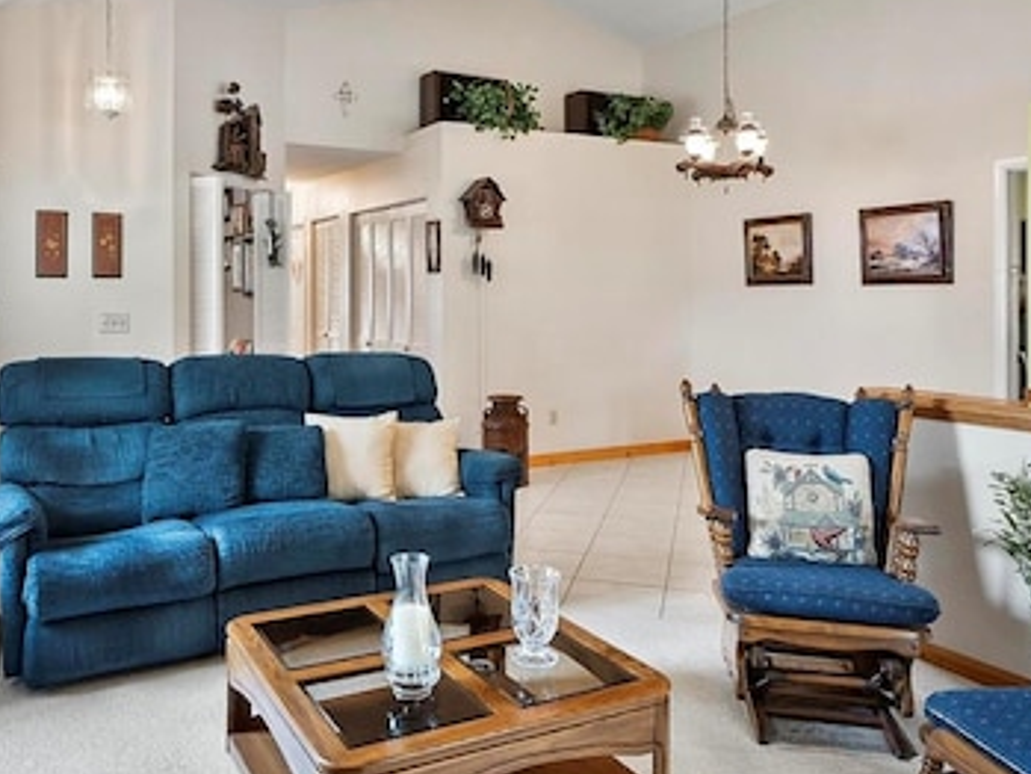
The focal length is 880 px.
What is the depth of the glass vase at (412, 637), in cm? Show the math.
Endpoints: (412, 552), (412, 702)
Physical size: about 35.3 cm
Size in pixels = 702 - 552 = 150 px
Distance = focal length * physical size / size in pixels = 880 * 35.3 / 150 = 207.1 cm
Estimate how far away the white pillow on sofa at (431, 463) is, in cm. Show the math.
Endpoints: (428, 421), (427, 497)
Physical size: about 33.0 cm
Size in pixels = sqrt((428 - 427)^2 + (497 - 421)^2) = 76 px
Distance = focal length * physical size / size in pixels = 880 * 33.0 / 76 = 382.1 cm
